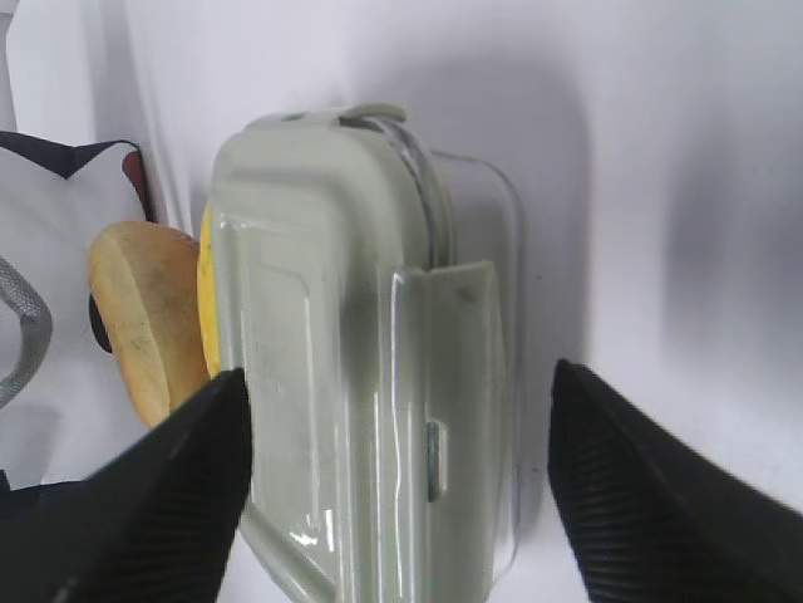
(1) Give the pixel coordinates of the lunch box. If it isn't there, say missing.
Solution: (365, 378)
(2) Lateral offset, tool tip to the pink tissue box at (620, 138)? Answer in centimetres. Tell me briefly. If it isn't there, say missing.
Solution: missing
